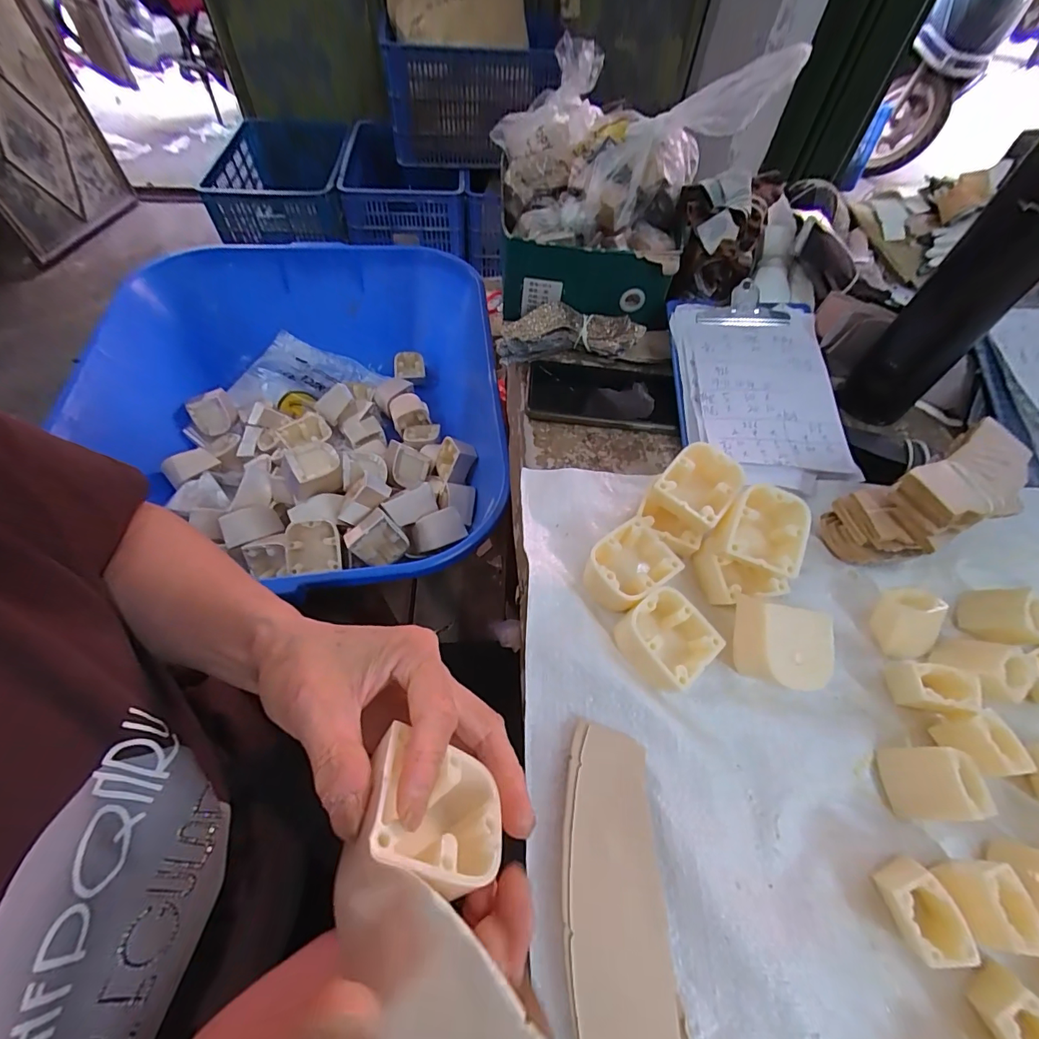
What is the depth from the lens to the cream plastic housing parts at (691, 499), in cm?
35.0
